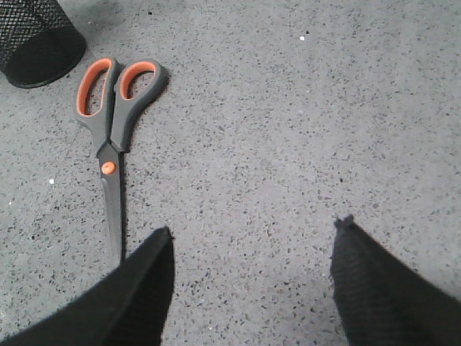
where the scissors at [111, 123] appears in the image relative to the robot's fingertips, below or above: above
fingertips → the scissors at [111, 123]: 23.6 centimetres
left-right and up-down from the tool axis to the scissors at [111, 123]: left 11.5 centimetres, down 2.2 centimetres
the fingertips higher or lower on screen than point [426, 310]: higher
